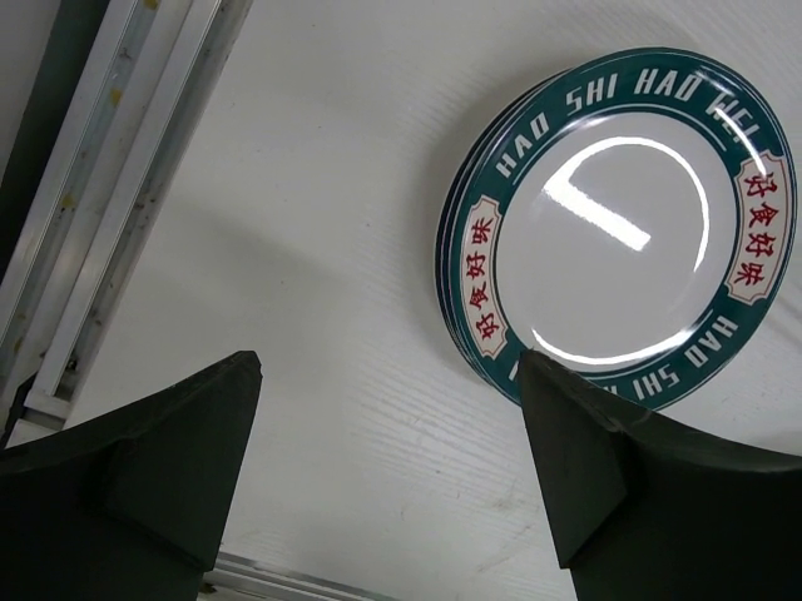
[request] How far past the fingertips, in the pointing direction, is the top plate at pixel (622, 237)?
(1) 46.9 cm (2) 17.4 cm (3) 10.6 cm (4) 28.6 cm
[reply] 3
[request] Looking at the gripper, is the top plate at pixel (622, 237) off to its left or its right?
(1) left (2) right
[reply] 2
